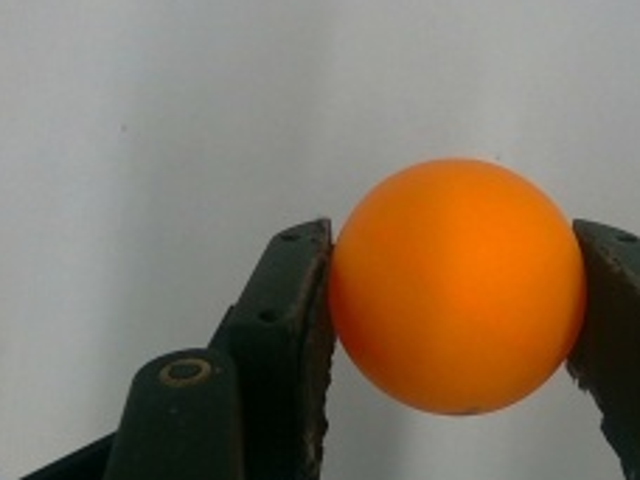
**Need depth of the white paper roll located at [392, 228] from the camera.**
no white paper roll in this image

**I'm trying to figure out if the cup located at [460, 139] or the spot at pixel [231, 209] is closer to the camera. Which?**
not in frame

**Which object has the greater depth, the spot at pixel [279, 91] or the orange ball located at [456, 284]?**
the spot at pixel [279, 91]

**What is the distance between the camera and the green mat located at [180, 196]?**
not visible

